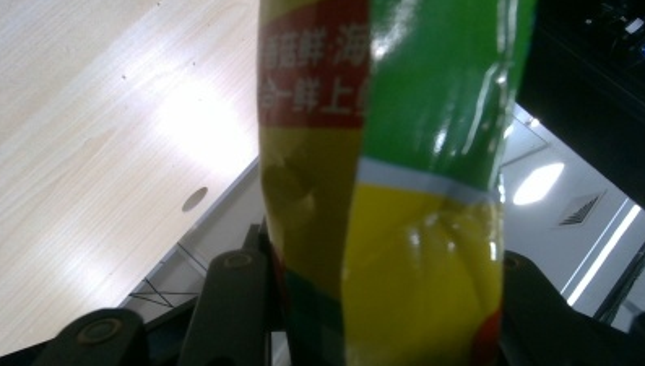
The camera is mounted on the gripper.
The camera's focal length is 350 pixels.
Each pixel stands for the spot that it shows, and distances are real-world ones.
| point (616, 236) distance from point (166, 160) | 3.416 m. |
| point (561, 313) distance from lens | 0.066 m. |
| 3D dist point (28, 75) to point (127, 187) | 0.211 m. |
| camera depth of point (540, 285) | 0.074 m. |
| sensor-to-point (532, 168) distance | 2.951 m. |
